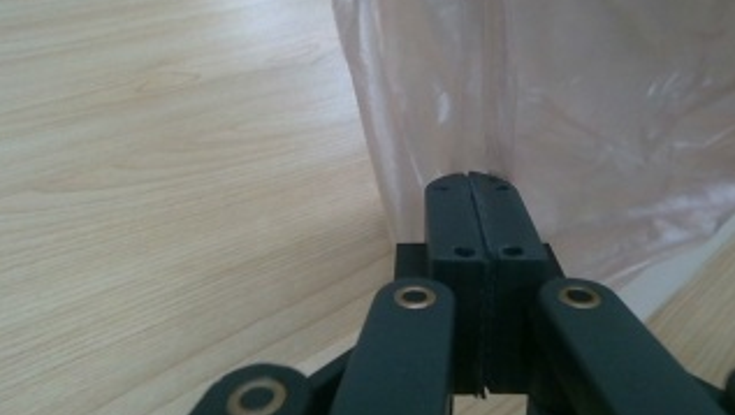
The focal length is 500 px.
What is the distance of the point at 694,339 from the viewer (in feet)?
0.621

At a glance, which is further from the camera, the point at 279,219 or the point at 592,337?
the point at 279,219

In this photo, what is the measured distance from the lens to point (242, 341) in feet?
0.586

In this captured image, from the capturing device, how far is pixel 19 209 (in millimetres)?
210

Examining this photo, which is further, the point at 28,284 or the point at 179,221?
the point at 179,221

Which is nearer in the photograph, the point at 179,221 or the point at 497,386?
the point at 497,386

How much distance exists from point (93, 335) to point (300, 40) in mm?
203

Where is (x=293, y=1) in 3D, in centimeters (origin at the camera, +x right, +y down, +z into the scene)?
(-5.0, -14.2, 34.3)

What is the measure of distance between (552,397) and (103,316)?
162mm

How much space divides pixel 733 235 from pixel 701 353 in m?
0.077

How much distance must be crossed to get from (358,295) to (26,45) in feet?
0.769

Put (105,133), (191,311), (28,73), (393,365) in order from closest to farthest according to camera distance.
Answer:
(393,365), (191,311), (105,133), (28,73)

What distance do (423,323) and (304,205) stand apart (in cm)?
16.0

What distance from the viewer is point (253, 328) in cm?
18.2

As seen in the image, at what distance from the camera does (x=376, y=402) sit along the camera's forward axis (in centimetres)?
5.4

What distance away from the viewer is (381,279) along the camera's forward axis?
0.199 meters

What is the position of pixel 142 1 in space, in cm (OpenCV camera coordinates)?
(-14.1, -13.1, 32.5)

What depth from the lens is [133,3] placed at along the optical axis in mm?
323

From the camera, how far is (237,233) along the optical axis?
20.9 centimetres

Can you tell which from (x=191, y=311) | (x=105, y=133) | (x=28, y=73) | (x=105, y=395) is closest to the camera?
(x=105, y=395)

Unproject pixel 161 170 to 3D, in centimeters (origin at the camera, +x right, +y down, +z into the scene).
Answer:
(-9.0, -1.7, 23.0)

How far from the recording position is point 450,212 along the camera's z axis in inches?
3.70

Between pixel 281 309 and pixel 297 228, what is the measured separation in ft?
0.125
